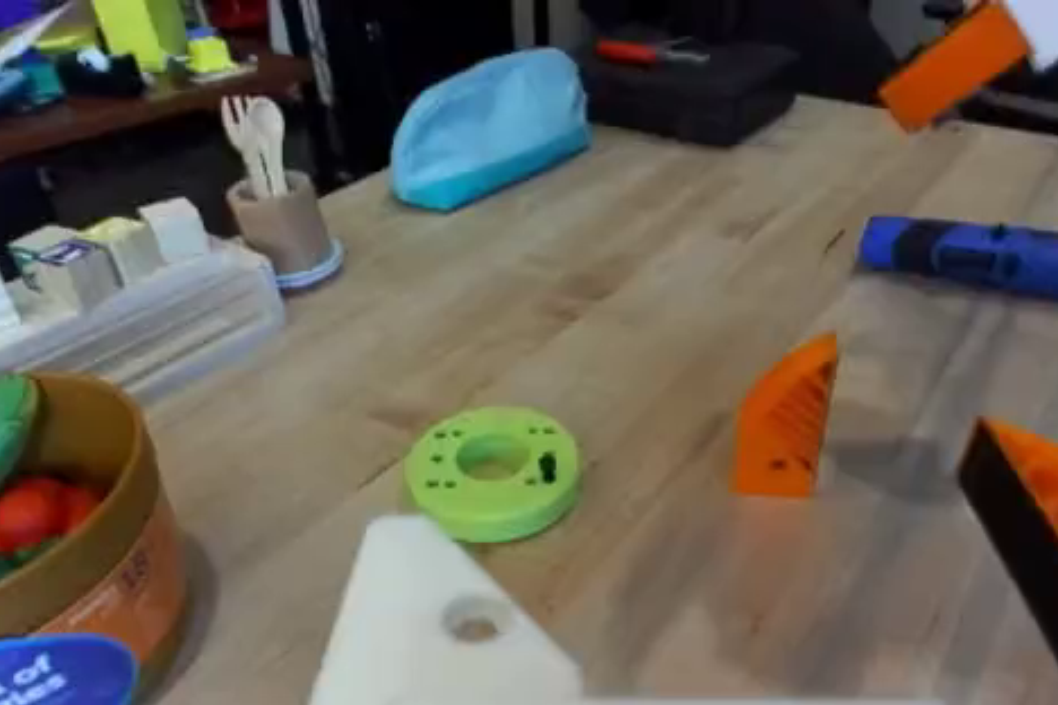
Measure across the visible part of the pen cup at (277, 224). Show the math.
Actual size: about 5.4 cm
Edges: (243, 237), (318, 209)
Apparent size = sqrt((318 - 243)^2 + (237 - 209)^2) = 80 px
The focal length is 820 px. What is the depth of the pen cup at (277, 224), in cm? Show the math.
Depth = focal length * actual size / apparent size = 820 * 5.4 / 80 = 55.4 cm
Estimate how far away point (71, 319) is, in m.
0.476
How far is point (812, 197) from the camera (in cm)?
71.6
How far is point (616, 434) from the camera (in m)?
0.463
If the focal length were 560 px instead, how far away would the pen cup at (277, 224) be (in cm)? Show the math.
Depth = focal length * actual size / apparent size = 560 * 5.4 / 80 = 37.8 cm
